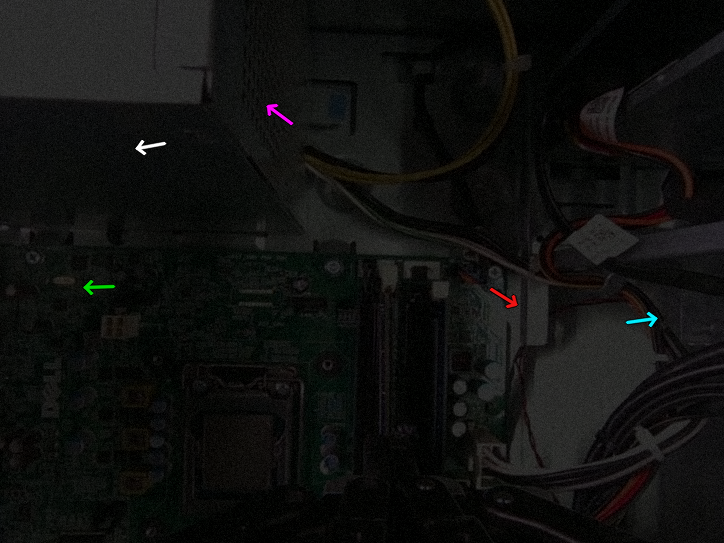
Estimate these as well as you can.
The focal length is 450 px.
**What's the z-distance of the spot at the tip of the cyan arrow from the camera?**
Around 174 mm.

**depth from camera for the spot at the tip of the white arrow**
Around 81 mm.

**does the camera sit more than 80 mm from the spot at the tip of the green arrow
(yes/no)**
Yes.

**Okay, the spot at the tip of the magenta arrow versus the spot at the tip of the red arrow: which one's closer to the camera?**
The spot at the tip of the magenta arrow.

